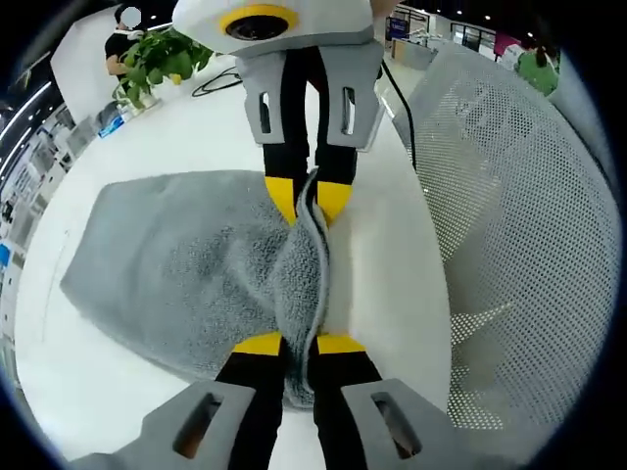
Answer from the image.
Now determine: the surface at (177, 162) or the surface at (306, 298), which is farther from the camera? It's the surface at (177, 162).
Measure how far the surface at (150, 308) and the surface at (368, 337) are from each other. Roughly is fine. I'd say 0.16 m.
Estimate the camera's range to the surface at (257, 161). Roughly is fine. The camera is 0.22 m from the surface at (257, 161).
Estimate the true distance between the surface at (161, 295) and the surface at (306, 298). Roughly is fine. 0.11 m or so.
From this vantage point, how far off is the surface at (150, 308)? Roughly is fine. About 0.12 m from the camera.
What's the camera depth reading for the surface at (249, 101)? Roughly is fine. It's roughly 0.11 m from the lens.
From the surface at (257, 161), how far is the surface at (249, 101)? Roughly is fine. Roughly 0.11 m in a straight line.
How far is the surface at (368, 337) from me, looking through this camera? Roughly is fine. Somewhere near 0.12 m.
